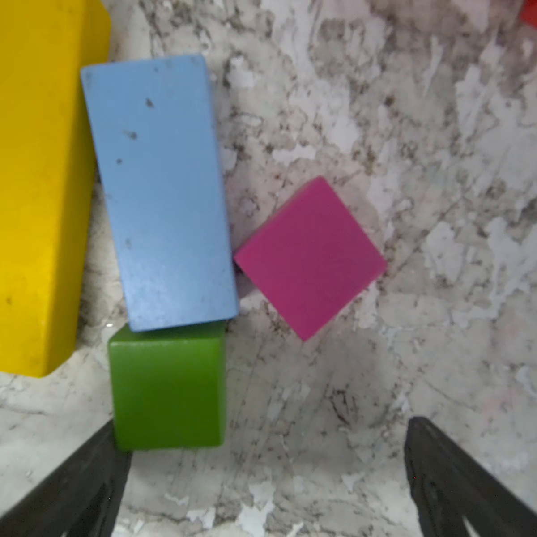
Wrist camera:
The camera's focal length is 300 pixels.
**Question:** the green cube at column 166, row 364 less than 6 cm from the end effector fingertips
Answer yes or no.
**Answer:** Yes

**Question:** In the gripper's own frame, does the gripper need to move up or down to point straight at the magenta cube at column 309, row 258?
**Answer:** Up

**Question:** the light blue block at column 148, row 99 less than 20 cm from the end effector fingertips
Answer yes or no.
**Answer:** Yes

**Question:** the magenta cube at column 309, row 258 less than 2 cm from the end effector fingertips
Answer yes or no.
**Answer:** No

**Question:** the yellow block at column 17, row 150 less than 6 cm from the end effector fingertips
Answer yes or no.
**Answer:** No

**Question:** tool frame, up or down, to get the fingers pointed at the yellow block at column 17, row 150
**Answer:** Up

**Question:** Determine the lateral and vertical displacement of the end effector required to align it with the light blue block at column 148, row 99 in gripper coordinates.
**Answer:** Left by 2.7 cm and up by 8.9 cm

